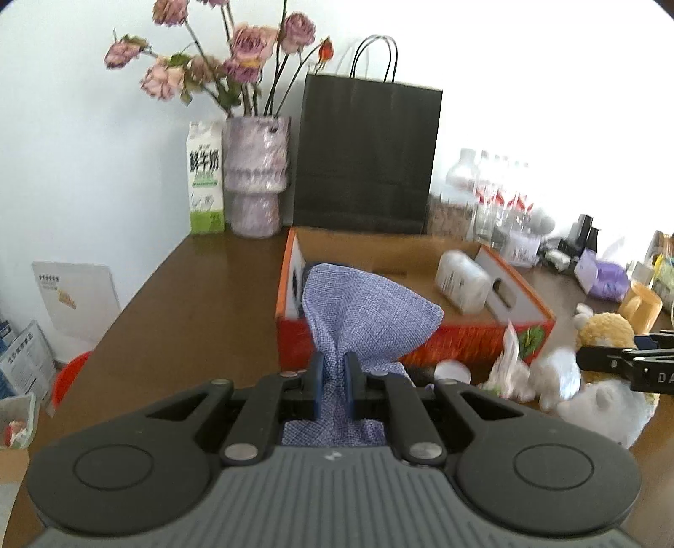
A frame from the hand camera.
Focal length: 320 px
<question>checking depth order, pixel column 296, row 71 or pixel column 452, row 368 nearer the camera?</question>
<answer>The nearer to the camera, of pixel column 296, row 71 and pixel column 452, row 368, is pixel column 452, row 368.</answer>
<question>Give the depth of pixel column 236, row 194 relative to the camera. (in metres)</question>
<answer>Pixel column 236, row 194 appears at a camera distance of 0.588 meters.</answer>
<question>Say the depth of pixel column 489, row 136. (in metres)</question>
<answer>In camera coordinates, pixel column 489, row 136 has a depth of 0.611 meters.</answer>
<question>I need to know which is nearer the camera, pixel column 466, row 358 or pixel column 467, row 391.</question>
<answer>Between pixel column 466, row 358 and pixel column 467, row 391, the one closer to the camera is pixel column 467, row 391.</answer>
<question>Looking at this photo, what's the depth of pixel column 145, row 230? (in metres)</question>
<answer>From where the picture was taken, pixel column 145, row 230 is about 0.715 meters away.</answer>
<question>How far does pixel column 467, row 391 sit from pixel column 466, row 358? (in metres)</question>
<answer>The distance from pixel column 466, row 358 to pixel column 467, row 391 is 0.270 meters.</answer>
